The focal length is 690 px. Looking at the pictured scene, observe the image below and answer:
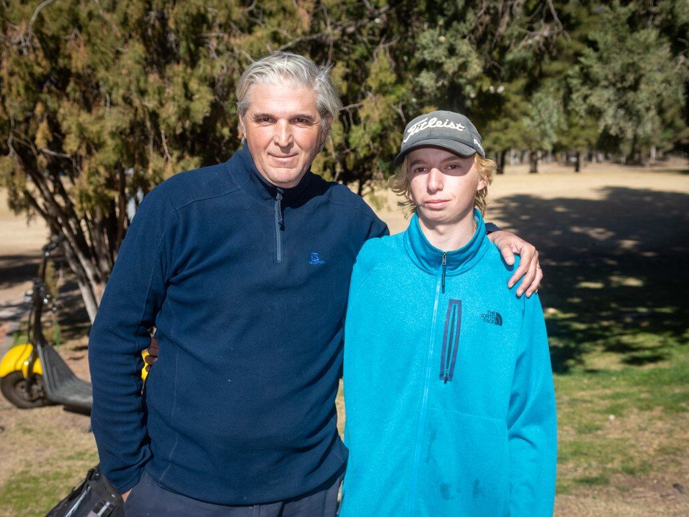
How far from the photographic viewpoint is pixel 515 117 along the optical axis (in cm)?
5213

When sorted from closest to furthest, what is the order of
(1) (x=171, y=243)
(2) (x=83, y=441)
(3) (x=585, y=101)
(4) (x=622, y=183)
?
(1) (x=171, y=243)
(2) (x=83, y=441)
(3) (x=585, y=101)
(4) (x=622, y=183)

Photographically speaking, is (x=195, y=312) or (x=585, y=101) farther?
(x=585, y=101)

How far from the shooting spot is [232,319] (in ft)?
7.03

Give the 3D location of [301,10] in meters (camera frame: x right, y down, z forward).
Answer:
(-0.43, -2.49, 6.96)

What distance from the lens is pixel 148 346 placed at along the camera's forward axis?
2.25m

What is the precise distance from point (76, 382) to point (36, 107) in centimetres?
273

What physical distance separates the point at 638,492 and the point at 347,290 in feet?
11.9

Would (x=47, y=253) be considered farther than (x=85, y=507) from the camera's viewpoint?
Yes

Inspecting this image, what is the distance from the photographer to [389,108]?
7423 mm

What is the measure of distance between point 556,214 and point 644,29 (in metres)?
21.2

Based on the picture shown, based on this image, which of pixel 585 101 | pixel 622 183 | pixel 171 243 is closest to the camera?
pixel 171 243

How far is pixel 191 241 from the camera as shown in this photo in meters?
2.13

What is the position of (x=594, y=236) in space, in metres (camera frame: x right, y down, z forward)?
(7.53, -0.65, 21.01)

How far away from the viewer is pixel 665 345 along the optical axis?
341 inches

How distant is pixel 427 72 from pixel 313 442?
21.4ft

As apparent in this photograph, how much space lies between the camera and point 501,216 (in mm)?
27030

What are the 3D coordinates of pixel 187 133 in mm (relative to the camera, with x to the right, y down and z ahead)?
(-1532, -1217, 6746)

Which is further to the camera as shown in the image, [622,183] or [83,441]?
[622,183]

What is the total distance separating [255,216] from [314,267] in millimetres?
256

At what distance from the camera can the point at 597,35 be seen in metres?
7.40

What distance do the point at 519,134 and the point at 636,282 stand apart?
44.6 meters

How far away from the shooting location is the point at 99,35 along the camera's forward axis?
251 inches
